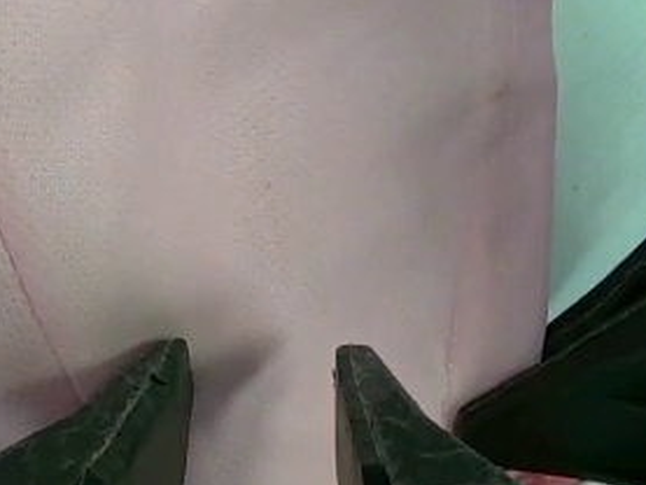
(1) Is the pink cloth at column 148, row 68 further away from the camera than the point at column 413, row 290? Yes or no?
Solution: no
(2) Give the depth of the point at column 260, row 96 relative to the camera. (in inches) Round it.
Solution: around 6 inches
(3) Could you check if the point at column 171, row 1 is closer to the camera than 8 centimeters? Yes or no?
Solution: no
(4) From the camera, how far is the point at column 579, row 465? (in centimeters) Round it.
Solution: around 19 centimeters
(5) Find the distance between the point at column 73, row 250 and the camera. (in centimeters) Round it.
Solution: around 13 centimeters
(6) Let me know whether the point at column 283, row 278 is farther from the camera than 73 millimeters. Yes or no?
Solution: yes
